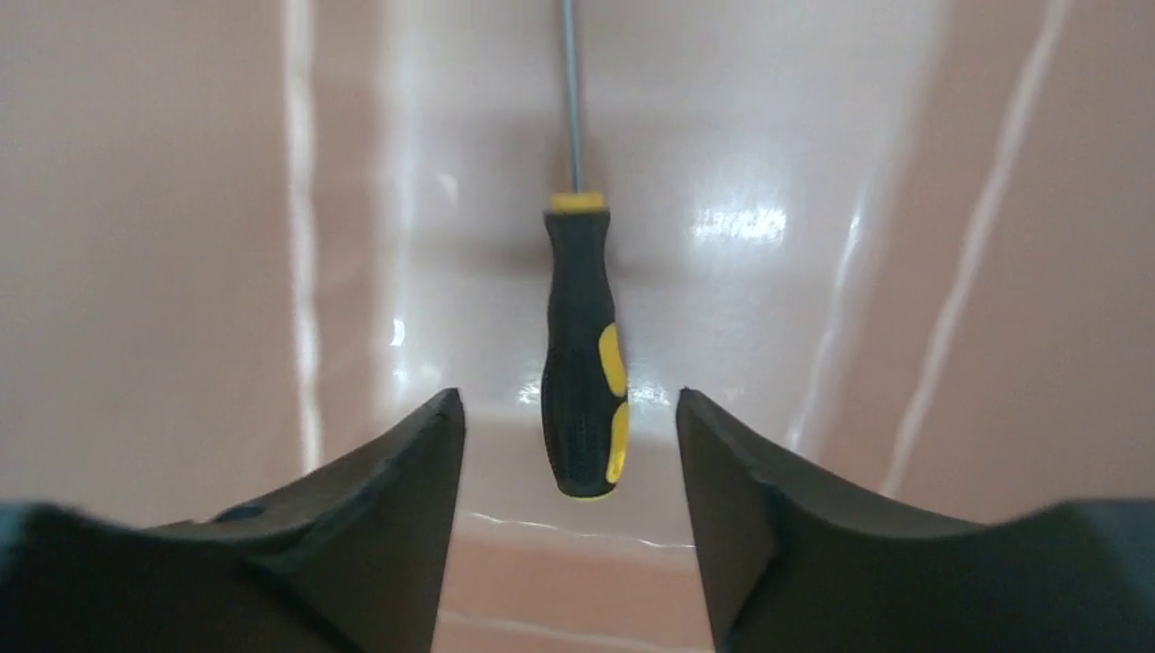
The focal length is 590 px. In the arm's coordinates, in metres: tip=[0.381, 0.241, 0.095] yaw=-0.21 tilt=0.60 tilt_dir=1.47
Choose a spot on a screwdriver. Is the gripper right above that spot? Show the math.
Screwdriver: at (583, 369)
Spot straight below the gripper: (584, 350)
Gap right in the picture ≈ 0.000 m
Gap up in the picture ≈ -0.005 m
Picture right, in the arm's axes = (cos(yaw), sin(yaw)) = (cos(-0.21), sin(-0.21)) = (0.978, -0.208)
Picture up, in the arm's axes = (-sin(yaw), cos(yaw)) = (0.208, 0.978)
Move = gap right × picture right + gap up × picture up = 0.000 × (0.978, -0.208) + (-0.005) × (0.208, 0.978) = (-0.001, -0.005) m
Goal = tip + move = (0.381, 0.241) + (-0.001, -0.005) = (0.380, 0.236) m
Length of the move = √((-0.001)² + (-0.005)²) = 0.005 m
Lined up (within 0.02 m)? 0.005 < 0.02, so yes
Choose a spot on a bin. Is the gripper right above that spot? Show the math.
Bin: at (164, 272)
Spot straight below the gripper: (584, 350)
Gap right in the picture ≈ -0.165 m
Gap up in the picture ≈ 0.019 m
Picture right, in the arm's axes = (cos(yaw), sin(yaw)) = (cos(-0.21), sin(-0.21)) = (0.978, -0.208)
Picture up, in the arm's axes = (-sin(yaw), cos(yaw)) = (0.208, 0.978)
Move = gap right × picture right + gap up × picture up = -0.165 × (0.978, -0.208) + 0.019 × (0.208, 0.978) = (-0.157, 0.053) m
Goal = tip + move = (0.381, 0.241) + (-0.157, 0.053) = (0.224, 0.294) m
Length of the move = √((-0.157)² + 0.053²) = 0.166 m
Lined up (within 0.02 m)? 0.166 ≥ 0.02, so no
